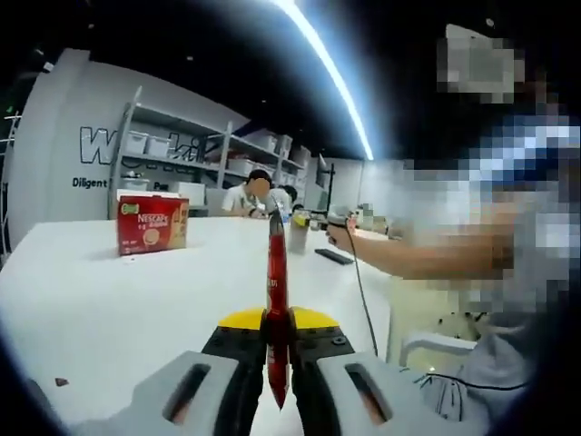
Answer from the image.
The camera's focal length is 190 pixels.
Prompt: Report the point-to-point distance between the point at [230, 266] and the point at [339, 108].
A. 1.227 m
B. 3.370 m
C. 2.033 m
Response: B

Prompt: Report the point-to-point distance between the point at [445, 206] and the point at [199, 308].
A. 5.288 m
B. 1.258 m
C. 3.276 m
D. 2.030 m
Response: A

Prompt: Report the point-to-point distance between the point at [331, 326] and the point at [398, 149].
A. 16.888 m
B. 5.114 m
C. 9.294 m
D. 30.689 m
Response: B

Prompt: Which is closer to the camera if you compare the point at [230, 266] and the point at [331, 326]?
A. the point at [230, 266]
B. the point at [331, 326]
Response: B

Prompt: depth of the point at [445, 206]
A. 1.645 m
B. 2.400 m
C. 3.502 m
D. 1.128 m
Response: C

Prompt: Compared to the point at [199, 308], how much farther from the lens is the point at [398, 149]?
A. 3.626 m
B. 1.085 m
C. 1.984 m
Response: A

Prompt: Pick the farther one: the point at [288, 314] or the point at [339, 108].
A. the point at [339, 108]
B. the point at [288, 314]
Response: A

